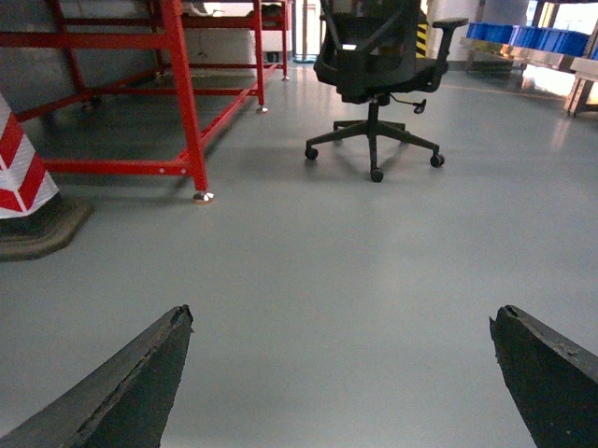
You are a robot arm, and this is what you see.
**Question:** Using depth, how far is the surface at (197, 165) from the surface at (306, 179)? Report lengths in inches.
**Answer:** about 19.2 in

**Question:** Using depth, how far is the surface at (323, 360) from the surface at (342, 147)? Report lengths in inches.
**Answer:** about 56.8 in

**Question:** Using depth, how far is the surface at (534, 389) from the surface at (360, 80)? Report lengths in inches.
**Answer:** about 61.7 in

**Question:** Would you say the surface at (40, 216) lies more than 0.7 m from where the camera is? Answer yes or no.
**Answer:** yes

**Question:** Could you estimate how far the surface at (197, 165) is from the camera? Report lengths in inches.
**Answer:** about 54.1 in

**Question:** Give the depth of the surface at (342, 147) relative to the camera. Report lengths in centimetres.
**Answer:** about 203.9 cm

